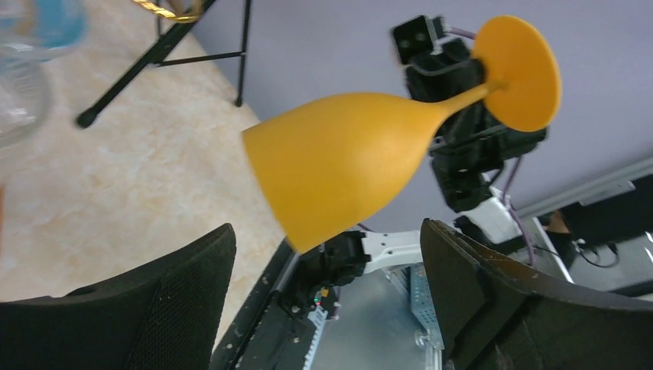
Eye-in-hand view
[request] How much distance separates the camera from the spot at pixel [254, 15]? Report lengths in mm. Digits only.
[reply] 768
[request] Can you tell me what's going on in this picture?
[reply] A wrist camera looks past two dark gripper fingers at a yellow goblet, with a pale mottled tabletop, a black stand and robotic equipment around it.
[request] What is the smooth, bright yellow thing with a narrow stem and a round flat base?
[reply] It is a yellow goblet.
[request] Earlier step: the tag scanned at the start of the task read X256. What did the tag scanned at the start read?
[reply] It read X256.
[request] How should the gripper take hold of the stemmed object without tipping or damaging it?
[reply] Grip it gently around the stem or the lower part of its cup and keep it steady while lifting.
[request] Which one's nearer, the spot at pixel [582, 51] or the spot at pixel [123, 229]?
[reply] spot at pixel [123, 229]
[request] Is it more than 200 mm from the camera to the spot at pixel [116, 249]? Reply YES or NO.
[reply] YES.
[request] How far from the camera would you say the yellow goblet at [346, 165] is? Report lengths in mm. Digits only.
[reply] 160
